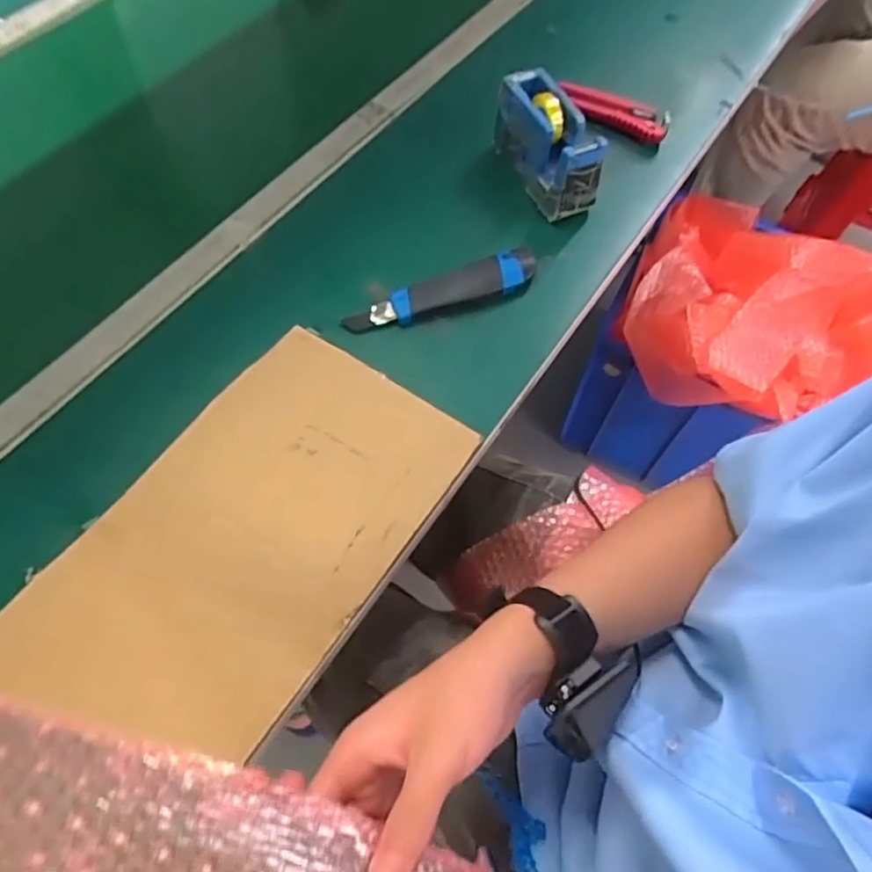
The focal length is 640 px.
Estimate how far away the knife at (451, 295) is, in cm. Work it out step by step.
Edges: (342, 321), (536, 263)
True span across the view ≈ 18.4 cm
Span in the image = √((536 - 342)² + (321 - 263)²) = 202 px
Depth = focal length · true span / span in the image = 640 · 18.4 / 202 = 58.3 cm
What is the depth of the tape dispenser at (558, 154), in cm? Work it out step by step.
Edges: (504, 77), (593, 205)
True span across the view ≈ 15.6 cm
Span in the image = √((593 - 504)² + (205 - 77)²) = 156 px
Depth = focal length · true span / span in the image = 640 · 15.6 / 156 = 64.0 cm
